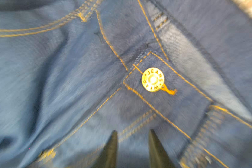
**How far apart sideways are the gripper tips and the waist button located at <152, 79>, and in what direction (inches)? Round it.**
right 1

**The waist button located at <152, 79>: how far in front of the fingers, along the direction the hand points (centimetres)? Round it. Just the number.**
3

